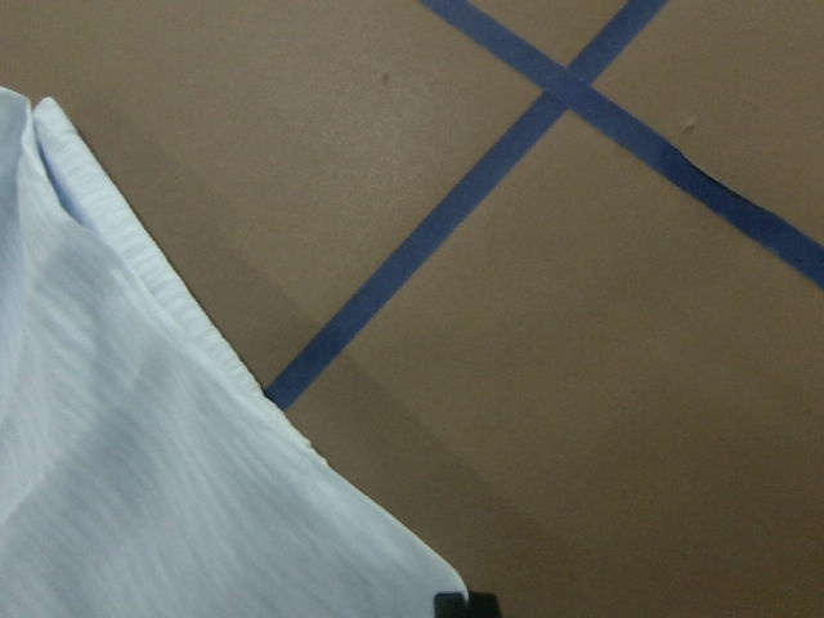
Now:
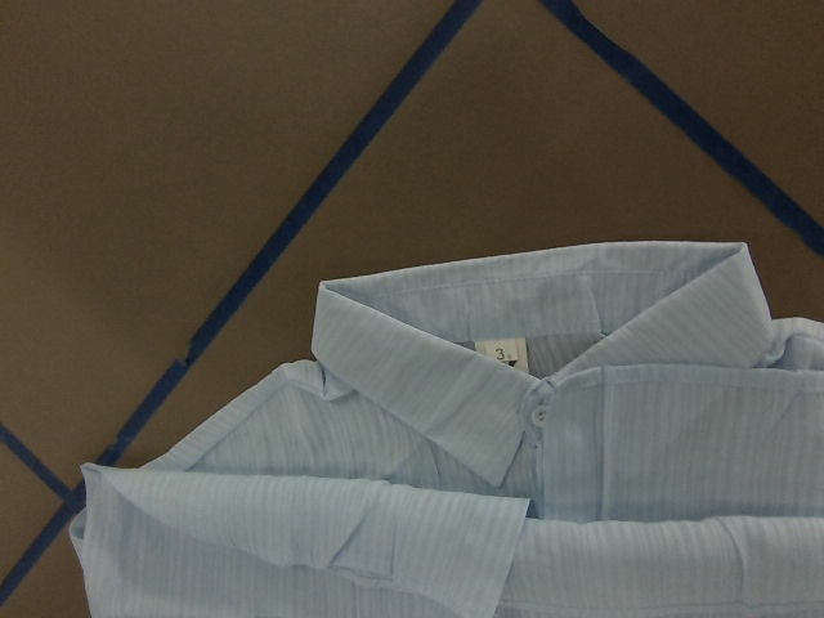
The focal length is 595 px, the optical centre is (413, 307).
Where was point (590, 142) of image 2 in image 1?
[716, 344]
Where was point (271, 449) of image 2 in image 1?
out of view
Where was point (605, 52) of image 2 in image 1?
[726, 210]
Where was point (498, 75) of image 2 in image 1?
[559, 241]
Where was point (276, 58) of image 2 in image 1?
[231, 212]
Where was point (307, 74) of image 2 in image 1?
[272, 233]
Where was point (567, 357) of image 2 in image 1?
out of view
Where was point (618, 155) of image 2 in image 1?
[768, 366]
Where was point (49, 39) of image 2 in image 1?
out of view
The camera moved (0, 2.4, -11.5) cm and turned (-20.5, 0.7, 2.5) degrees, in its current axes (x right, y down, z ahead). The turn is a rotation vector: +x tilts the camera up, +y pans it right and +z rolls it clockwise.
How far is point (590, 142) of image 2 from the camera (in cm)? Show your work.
Match in image 1: (716, 344)
Lens distortion: small
Without the rotation = (716, 344) rotated by (20.5, -0.7, -2.5) degrees = (717, 112)
Parallax in x = 717 - 590 = 127 px
Pixels from centre = 717 - 413 = 304 px
Depth = (focal length * move right - pixels from centre * move ahead) / parallax = (595 * 0 - 304 * (-11.5)) / 127 = (0 - (-3496)) / 127 = 3496 / 127 = 27.5 cm
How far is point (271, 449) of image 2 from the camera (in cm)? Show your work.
Match in image 1: out of view, so can't triangulate
Depth by eye ~ 32.9 cm
